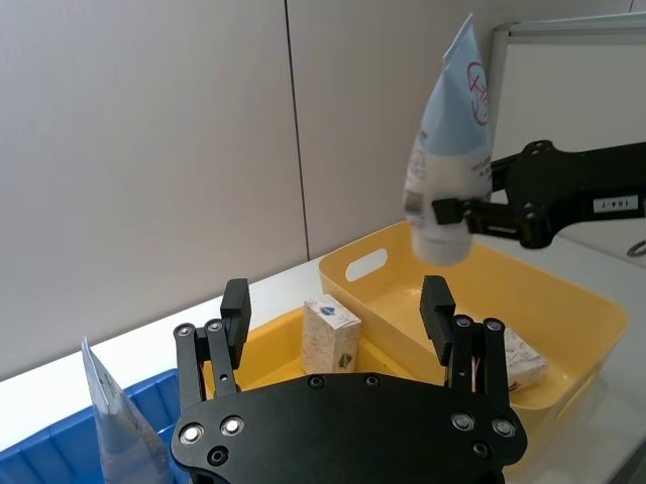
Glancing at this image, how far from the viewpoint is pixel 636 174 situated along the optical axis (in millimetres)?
210

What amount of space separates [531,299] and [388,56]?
43.8 centimetres

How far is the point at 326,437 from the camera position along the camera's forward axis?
0.102 m

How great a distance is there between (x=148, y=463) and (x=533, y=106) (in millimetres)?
812

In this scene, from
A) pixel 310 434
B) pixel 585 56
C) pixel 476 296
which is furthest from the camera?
pixel 585 56

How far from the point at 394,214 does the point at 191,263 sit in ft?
1.479

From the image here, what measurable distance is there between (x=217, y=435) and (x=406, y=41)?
0.700m

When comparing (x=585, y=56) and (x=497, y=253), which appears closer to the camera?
(x=497, y=253)

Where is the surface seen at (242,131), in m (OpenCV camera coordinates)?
(-0.111, -0.157, 0.558)

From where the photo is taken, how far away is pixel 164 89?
0.473 metres

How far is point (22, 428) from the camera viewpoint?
17.16 inches

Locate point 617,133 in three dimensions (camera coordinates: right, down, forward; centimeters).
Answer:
(48.5, -18.0, 64.5)

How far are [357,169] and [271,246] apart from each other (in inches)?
8.38

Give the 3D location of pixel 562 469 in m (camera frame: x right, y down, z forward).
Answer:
(0.243, 0.228, 0.396)

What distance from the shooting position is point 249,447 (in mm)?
100

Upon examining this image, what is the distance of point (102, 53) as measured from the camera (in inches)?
16.56

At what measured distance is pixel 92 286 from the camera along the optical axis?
0.519 meters

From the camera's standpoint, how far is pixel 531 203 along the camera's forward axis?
0.732 ft

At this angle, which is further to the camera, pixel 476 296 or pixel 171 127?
pixel 476 296

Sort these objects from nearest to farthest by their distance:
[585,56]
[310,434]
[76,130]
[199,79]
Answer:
1. [310,434]
2. [76,130]
3. [199,79]
4. [585,56]

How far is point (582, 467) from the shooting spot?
0.398m

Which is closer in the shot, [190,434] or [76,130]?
[190,434]

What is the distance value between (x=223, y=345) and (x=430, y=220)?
0.609ft
